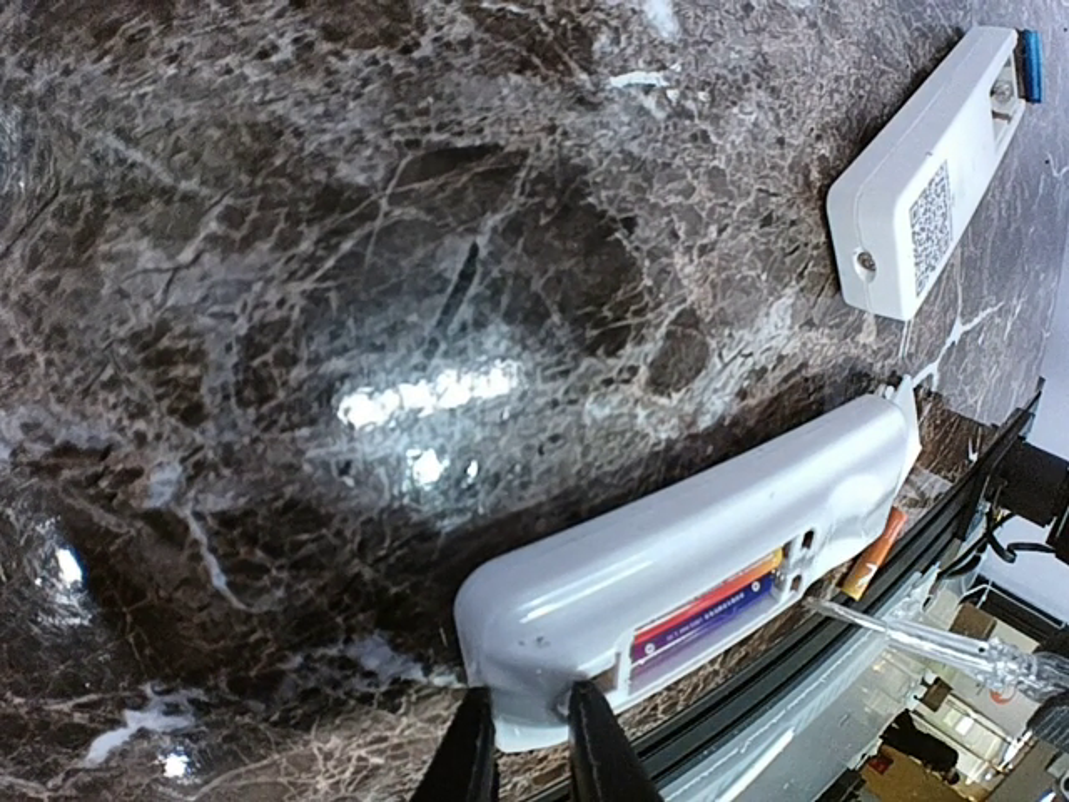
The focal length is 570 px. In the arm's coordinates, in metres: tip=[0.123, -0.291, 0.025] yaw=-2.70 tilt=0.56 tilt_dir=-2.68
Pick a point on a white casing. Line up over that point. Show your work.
White casing: pixel (552, 614)
Going straight down, the gripper lands at: (533, 706)
Offset right in the picture ≈ 0.005 m
Offset up in the picture ≈ 0.020 m
Picture right, in the arm's axes = (cos(yaw), sin(yaw)) = (cos(-2.70), sin(-2.70)) = (-0.904, -0.427)
Picture up, in the arm's axes = (-sin(yaw), cos(yaw)) = (0.427, -0.904)
Move = offset right · picture right + offset up · picture up = 0.005 · (-0.904, -0.427) + 0.020 · (0.427, -0.904) = (0.004, -0.020) m
New position = tip + move = (0.123, -0.291) + (0.004, -0.020) = (0.127, -0.311) m
Distance to move = √(0.004² + (-0.020)²) = 0.02040 m
Lined up already (within 0.02 m)? 0.02040 ≥ 0.02, so no
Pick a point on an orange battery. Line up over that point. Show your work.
Orange battery: pixel (856, 593)
Going straight down, the gripper lands at: (533, 706)
Offset right in the picture ≈ 0.159 m
Offset up in the picture ≈ -0.066 m (measured parallel to the ground, though from here the point appears above the landing spot)
Picture right, in the arm's axes = (cos(yaw), sin(yaw)) = (cos(-2.70), sin(-2.70)) = (-0.904, -0.427)
Picture up, in the arm's axes = (-sin(yaw), cos(yaw)) = (0.427, -0.904)
Move = offset right · picture right + offset up · picture up = 0.159 · (-0.904, -0.427) + (-0.066) · (0.427, -0.904) = (-0.172, -0.008) m
New position = tip + move = (0.123, -0.291) + (-0.172, -0.008) = (-0.049, -0.299) m
Distance to move = √((-0.172)² + (-0.008)²) = 0.172 m
Lined up already (within 0.02 m)? 0.172 ≥ 0.02, so no
